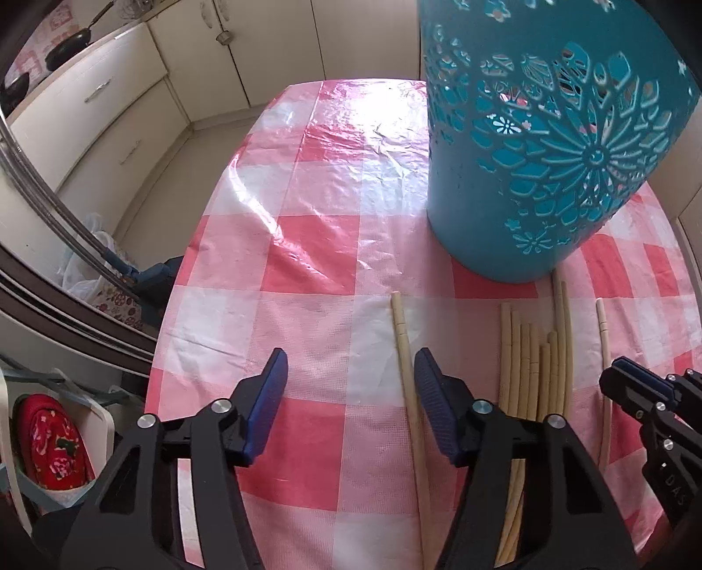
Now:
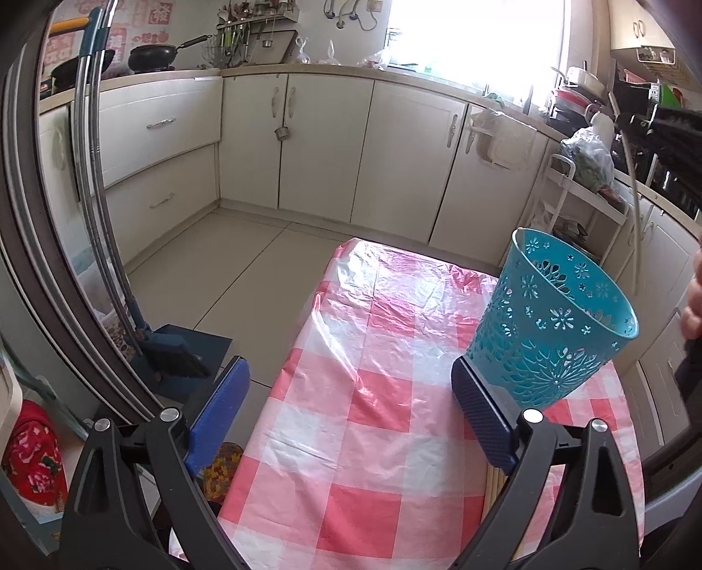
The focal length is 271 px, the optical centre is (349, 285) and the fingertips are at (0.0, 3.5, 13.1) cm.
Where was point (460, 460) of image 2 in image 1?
[450, 335]
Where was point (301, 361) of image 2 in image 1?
[207, 228]
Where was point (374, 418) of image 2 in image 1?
[298, 279]
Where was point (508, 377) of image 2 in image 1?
[490, 159]
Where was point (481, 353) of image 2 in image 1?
[435, 134]
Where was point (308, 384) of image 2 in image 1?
[214, 254]
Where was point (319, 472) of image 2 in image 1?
[225, 374]
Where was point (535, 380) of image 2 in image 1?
[549, 154]
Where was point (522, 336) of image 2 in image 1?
[476, 55]
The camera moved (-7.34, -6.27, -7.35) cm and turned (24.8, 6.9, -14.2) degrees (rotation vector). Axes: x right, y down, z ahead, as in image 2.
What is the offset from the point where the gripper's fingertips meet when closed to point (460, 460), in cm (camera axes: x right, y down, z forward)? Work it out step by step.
In image 1: (450, 335)
Lens distortion: too large to triangulate
Depth ~ 18.2 cm
Right of the camera ~ 9.5 cm
Down from the camera ~ 15.1 cm
From the fingertips = (right, down, depth) - fingertips = (9.5, 15.1, 18.2) - (0.0, 3.5, 13.1) = (9.5, 11.6, 5.1) cm
Would closing now pinch that exact spot? no
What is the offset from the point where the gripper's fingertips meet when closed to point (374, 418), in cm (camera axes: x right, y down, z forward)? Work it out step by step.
In image 1: (298, 279)
Lens distortion: small
With the camera's turn undone = (298, 279) rotated by (-24.8, -6.9, 14.2) degrees = (245, 385)
Parallax in x = 245 - 374 = -129 px
Pixels from centre = 245 - 349 = -104 px
Depth = (focal length * move right - pixels from centre * move ahead) / parallax = (271 * (-7.34) - (-104) * (-7.35)) / (-129) = (-1989.14 - 764.4) / (-129) = -2753.54 / (-129) = 21.3 cm
Right of the camera ~ 2.2 cm
Down from the camera ~ 11.5 cm
From the fingertips = (right, down, depth) - fingertips = (2.2, 11.5, 21.3) - (0.0, 3.5, 13.1) = (2.2, 8.0, 8.2) cm
Would closing now pinch that exact spot? no
